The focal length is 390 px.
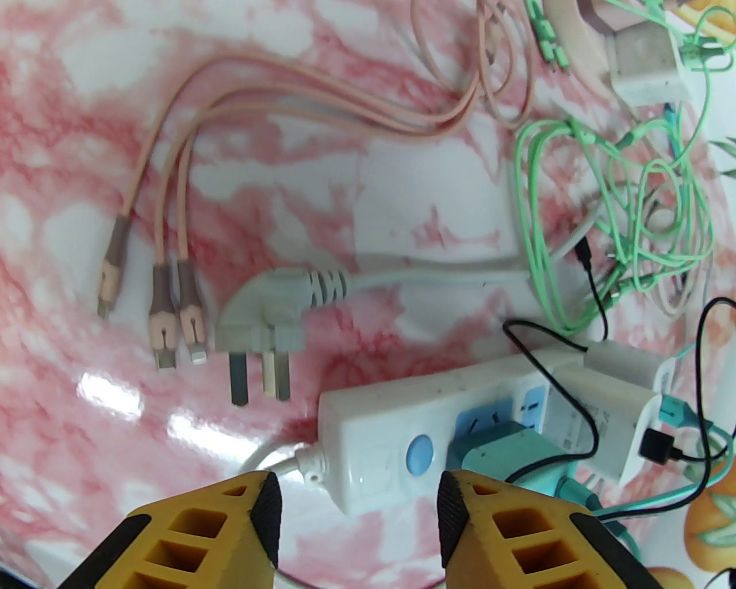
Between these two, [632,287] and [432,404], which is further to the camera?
[632,287]

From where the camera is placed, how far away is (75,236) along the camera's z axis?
114 mm

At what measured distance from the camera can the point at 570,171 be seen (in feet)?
0.666

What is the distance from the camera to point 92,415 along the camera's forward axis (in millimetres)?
124

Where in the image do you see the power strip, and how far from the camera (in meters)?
(391, 426), 0.142 meters

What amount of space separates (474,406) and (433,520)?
0.098 metres

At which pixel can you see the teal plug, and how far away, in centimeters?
(506, 454), 13.8 centimeters

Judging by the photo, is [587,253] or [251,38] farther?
[587,253]

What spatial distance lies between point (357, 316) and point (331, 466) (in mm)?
63

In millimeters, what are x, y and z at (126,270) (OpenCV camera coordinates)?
(-85, -10, 125)

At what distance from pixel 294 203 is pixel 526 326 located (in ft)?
0.461

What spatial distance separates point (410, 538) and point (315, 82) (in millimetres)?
244

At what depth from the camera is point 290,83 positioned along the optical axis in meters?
0.136

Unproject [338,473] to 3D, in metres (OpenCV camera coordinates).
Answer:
(-0.007, 0.069, 0.141)

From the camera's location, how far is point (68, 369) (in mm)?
118

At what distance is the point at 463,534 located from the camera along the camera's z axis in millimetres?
70

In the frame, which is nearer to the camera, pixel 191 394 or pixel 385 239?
pixel 191 394

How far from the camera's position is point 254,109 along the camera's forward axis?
133mm

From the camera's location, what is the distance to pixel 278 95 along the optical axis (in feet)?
0.446
